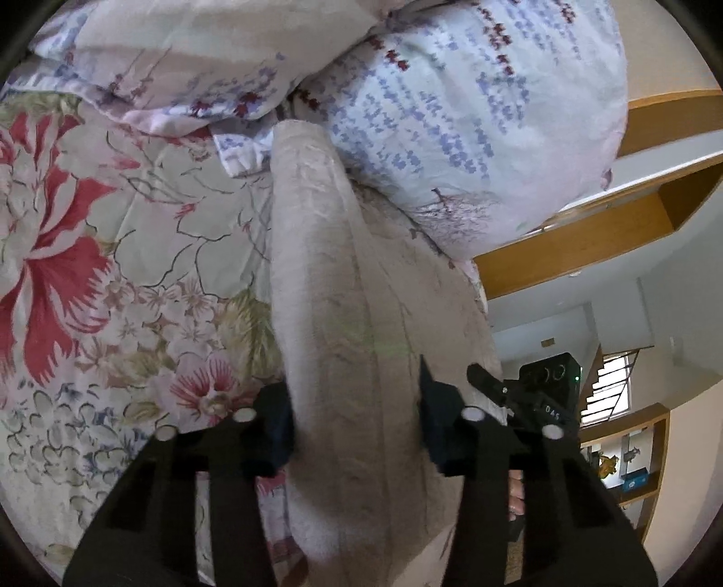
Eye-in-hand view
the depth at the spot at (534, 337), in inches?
Approx. 158.0 inches.
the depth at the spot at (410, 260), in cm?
Approx. 26.0 centimetres.
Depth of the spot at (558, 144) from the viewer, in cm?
Approx. 18.8 centimetres.
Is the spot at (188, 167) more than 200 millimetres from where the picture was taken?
No.
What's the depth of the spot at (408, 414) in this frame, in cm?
Approx. 9.2 centimetres.
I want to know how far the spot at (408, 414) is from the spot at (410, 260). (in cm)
Approx. 18.7 centimetres.
